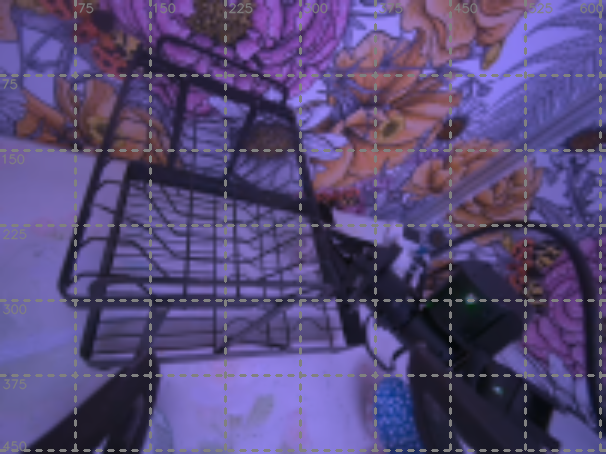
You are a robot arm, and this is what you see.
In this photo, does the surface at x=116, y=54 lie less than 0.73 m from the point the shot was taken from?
Yes
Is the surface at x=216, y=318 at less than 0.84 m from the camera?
Yes
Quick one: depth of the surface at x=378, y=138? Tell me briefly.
0.553 m, roughly.
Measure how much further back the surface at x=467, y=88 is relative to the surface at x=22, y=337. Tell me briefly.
0.208 m.
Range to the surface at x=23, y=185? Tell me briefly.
Its depth is about 0.355 m.
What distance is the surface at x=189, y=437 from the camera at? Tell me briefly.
0.329 m.
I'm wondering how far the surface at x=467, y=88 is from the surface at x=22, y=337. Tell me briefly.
Somewhere around 0.769 m.
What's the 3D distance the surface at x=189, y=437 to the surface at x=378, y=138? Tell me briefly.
Roughly 0.576 m in a straight line.
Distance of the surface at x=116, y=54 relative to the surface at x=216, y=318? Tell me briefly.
Approximately 0.387 m.
